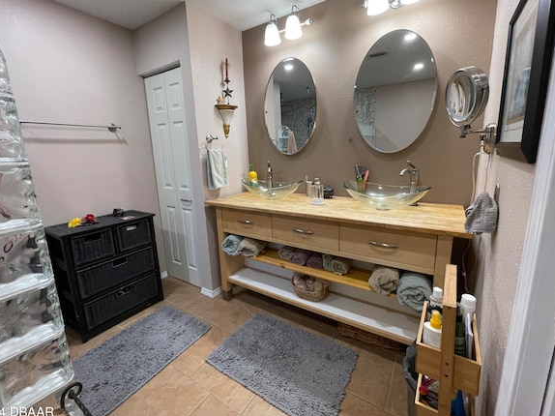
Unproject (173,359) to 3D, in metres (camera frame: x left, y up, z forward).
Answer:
(0.68, -0.99, 1.64)

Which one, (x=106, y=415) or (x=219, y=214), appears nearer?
(x=106, y=415)

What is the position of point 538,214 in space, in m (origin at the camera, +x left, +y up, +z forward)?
(-0.50, -0.01, 0.48)

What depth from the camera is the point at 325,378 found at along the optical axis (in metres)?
1.46

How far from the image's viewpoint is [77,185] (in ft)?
6.53

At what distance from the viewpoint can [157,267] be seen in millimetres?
2208

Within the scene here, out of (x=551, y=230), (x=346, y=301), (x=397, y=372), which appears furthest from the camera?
(x=346, y=301)

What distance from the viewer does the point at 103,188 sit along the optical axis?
2.15 metres

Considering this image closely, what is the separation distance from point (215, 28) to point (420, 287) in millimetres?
2366

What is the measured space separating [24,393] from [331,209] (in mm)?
1666

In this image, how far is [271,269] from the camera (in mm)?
2290

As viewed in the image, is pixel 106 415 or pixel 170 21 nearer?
pixel 106 415

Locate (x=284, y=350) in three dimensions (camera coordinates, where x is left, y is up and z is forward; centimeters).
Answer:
(-5, -94, 167)

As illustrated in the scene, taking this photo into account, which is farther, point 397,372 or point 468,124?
point 397,372

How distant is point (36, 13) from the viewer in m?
1.67

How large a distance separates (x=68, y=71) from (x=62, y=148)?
598 mm

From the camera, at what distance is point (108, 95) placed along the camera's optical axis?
6.91ft

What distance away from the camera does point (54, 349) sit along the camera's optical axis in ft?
3.60

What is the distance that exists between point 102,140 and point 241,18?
5.14 feet

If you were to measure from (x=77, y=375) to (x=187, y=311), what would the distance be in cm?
76

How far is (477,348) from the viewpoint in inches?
29.0

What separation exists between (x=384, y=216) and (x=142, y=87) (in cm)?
243

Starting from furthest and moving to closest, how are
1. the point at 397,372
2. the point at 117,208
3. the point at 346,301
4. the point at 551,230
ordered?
the point at 117,208 > the point at 346,301 > the point at 397,372 > the point at 551,230
